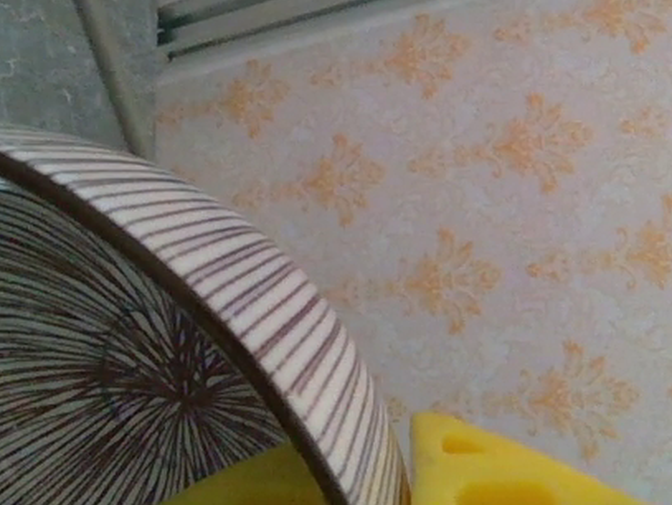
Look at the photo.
> How far is the striped bowl near x=73, y=377 from where the picture was taken? Answer in centimeters. No need to be exact.
About 12 cm.
> depth of the spot at pixel x=205, y=162
Answer in centimeters. No need to be exact.
About 45 cm.
> How far away from the viewer does the spot at pixel x=440, y=291 sit? Answer in centimeters. No need to be exact.
About 37 cm.
> As seen in the photo, which lies farther from the camera: the spot at pixel x=189, y=172 or the spot at pixel x=378, y=291?
The spot at pixel x=189, y=172.
> Which one is less deep in the scene, the spot at pixel x=624, y=350 or the spot at pixel x=405, y=296?
The spot at pixel x=624, y=350.
> Can you estimate how far the spot at pixel x=405, y=296 is from the striped bowl near x=73, y=377? Answer in centimeters. No need to be exact.
About 27 cm.
> Please tell me the depth of the spot at pixel x=529, y=471 as seen from the camera. Answer in centimeters. No need to be exact.
About 7 cm.
